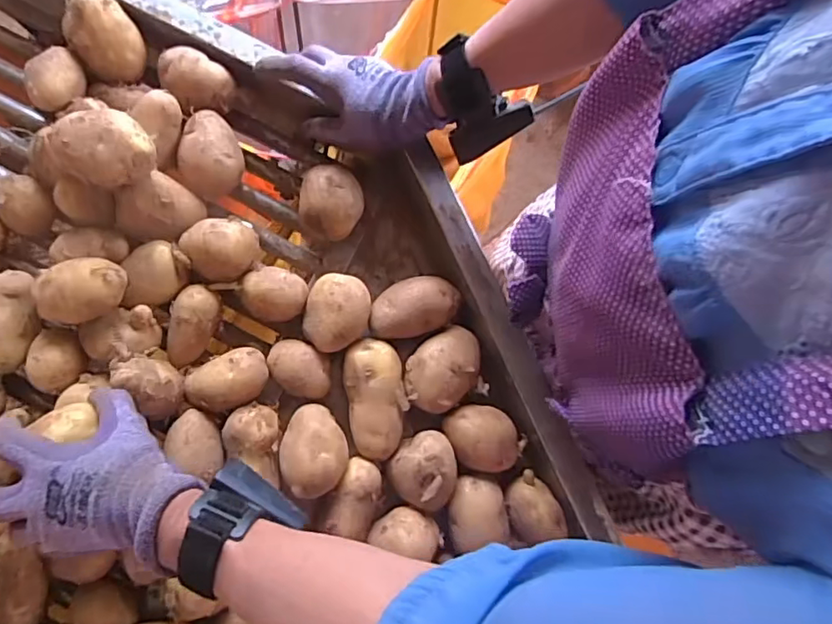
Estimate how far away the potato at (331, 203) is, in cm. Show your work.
Opposite edges: (330, 164), (330, 241)
Physical size ≈ 7.0 cm
Apparent size = 241 - 164 = 77 px
Focal length ≈ 560 px
Distance = focal length × physical size / apparent size = 560 × 7.0 / 77 = 50.9 cm
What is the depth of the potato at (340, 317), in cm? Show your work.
Opposite edges: (335, 272), (335, 352)
Physical size ≈ 7.0 cm
Apparent size = 352 - 272 = 80 px
Distance = focal length × physical size / apparent size = 560 × 7.0 / 80 = 49.0 cm
